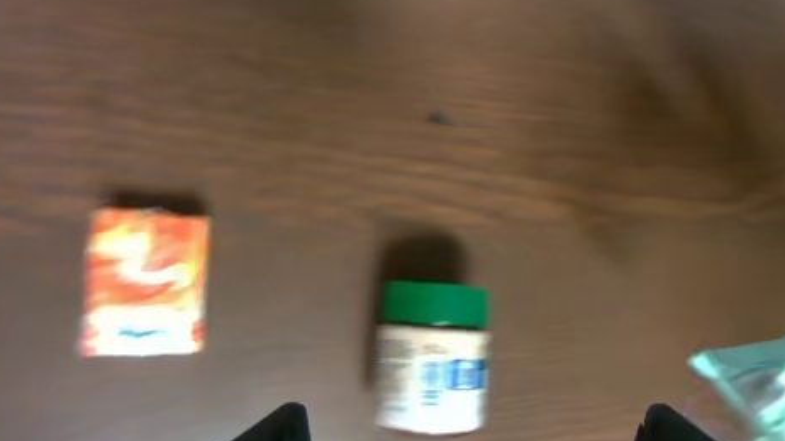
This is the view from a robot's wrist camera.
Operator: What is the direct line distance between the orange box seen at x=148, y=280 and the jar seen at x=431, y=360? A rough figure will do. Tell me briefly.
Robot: Approximately 15 cm.
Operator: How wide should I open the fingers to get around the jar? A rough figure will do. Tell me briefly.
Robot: I'd put it at 6 cm.
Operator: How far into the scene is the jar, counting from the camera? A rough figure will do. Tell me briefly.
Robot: 30 cm.
